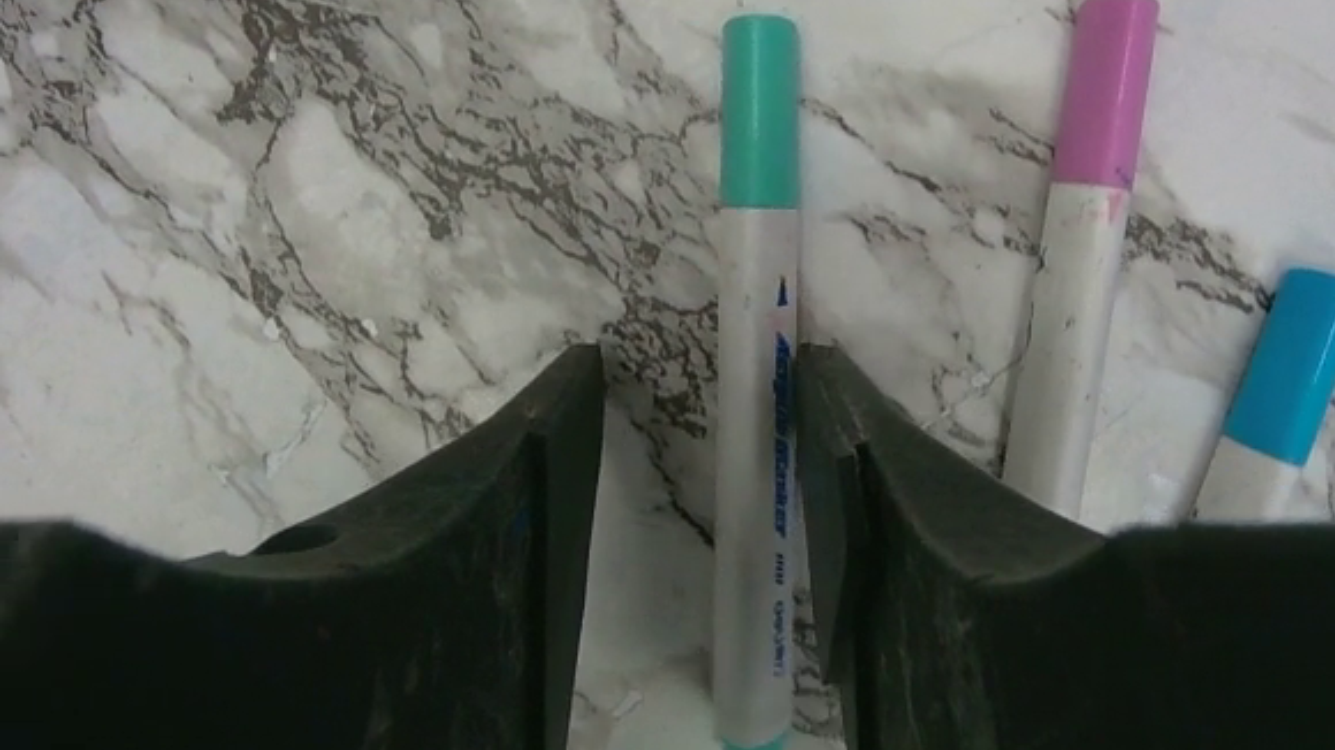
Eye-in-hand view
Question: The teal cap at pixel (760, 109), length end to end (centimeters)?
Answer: 3.0 centimeters.

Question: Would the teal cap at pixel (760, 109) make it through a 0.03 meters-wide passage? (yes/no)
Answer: Yes.

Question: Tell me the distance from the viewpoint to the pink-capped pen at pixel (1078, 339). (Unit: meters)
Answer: 0.142 meters.

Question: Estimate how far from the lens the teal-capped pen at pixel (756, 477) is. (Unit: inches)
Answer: 5.8 inches.

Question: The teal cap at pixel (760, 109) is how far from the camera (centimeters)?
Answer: 14.2 centimeters.

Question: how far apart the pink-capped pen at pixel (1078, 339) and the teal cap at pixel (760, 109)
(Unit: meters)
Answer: 0.062 meters.

